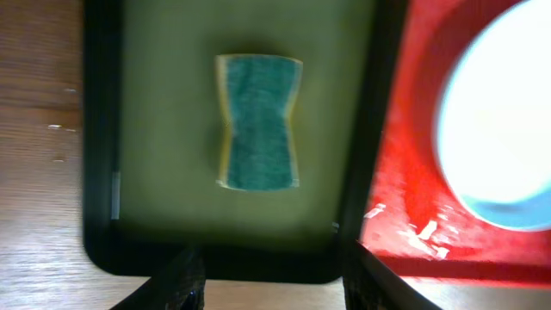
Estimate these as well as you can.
Find the real distance, not the image one, between pixel x=165, y=208 and pixel x=426, y=272. I need it in metres. 0.241
Is pixel x=313, y=254 less than 0.6 m from the camera? Write 1 for yes and 0 for no. 1
What's the camera's distance to pixel x=461, y=295, in metres? 0.273
How far is pixel x=389, y=28 from where the picture was taken, in metres? 0.190
What distance is pixel x=426, y=272 from the camera at, in metres? 0.260
Which has the lower depth value, pixel x=529, y=89 or pixel x=11, y=121? pixel x=11, y=121
Let me know the depth of pixel x=165, y=208. I need it in metres. 0.219
